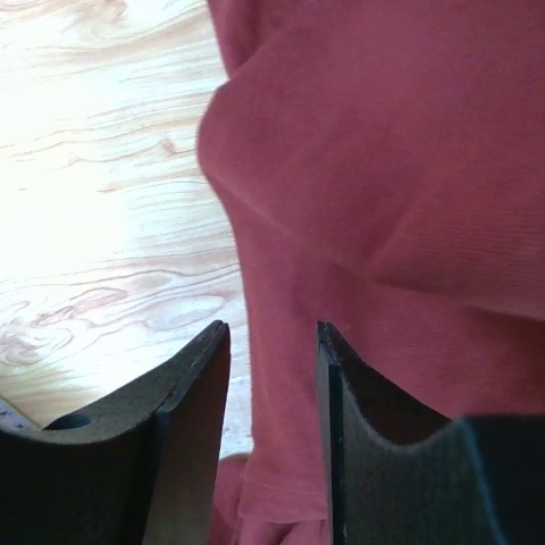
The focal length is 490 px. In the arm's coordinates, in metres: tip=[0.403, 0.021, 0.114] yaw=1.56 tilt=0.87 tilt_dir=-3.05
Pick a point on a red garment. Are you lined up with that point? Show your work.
Red garment: at (491, 165)
Going straight down, the gripper lands at: (291, 318)
Error right in the image ≈ 0.048 m
Error up in the image ≈ 0.037 m
Image right, in the arm's axes = (cos(yaw), sin(yaw)) = (cos(1.56), sin(1.56)) = (0.011, 1.000)
Image up, in the arm's axes = (-sin(yaw), cos(yaw)) = (-1.000, 0.011)
Move = error right × image right + error up × image up = 0.048 × (0.011, 1.000) + 0.037 × (-1.000, 0.011) = (-0.036, 0.048) m
Goal = tip + move = (0.403, 0.021) + (-0.036, 0.048) = (0.367, 0.069) m
Length of the move = √((-0.036)² + 0.048²) = 0.060 m
Lined up (within 0.02 m)? 0.060 ≥ 0.02, so no
